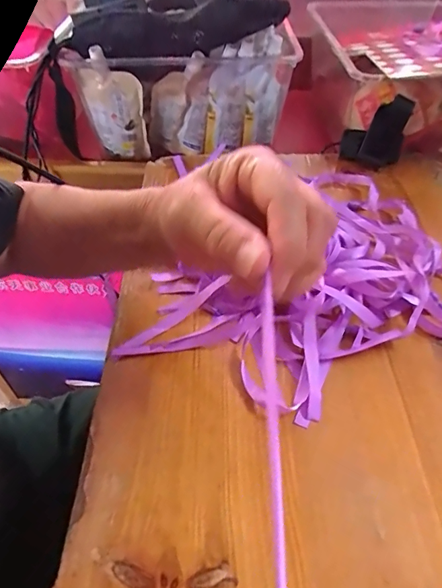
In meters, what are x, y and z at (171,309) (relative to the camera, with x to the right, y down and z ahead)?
(-0.043, 0.013, 0.376)

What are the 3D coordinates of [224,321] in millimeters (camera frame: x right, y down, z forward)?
(3, 23, 359)

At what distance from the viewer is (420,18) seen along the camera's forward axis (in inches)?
25.74

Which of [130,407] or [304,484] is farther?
[130,407]

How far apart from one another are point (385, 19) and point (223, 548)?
29.76 inches

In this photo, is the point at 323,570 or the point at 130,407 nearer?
the point at 323,570

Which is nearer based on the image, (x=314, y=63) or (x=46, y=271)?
(x=46, y=271)

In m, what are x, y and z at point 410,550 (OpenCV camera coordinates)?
(0.109, 0.148, 0.248)

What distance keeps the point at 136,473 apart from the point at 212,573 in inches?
3.01

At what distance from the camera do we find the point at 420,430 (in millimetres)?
300

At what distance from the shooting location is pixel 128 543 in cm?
25.4

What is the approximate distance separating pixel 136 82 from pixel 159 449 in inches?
17.68

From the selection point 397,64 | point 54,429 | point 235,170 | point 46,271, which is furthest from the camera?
point 397,64

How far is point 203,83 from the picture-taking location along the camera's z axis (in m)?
0.547

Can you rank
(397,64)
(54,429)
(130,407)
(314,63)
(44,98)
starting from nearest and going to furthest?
(130,407)
(54,429)
(397,64)
(44,98)
(314,63)

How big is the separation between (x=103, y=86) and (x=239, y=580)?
549mm

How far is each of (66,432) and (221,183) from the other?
0.333 m

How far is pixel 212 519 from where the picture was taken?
0.857 ft

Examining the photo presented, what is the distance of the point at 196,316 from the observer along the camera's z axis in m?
0.370

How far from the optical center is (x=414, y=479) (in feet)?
0.912

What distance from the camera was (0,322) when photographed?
84.8 cm

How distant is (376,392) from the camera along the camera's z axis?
321mm

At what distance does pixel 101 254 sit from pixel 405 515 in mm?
268
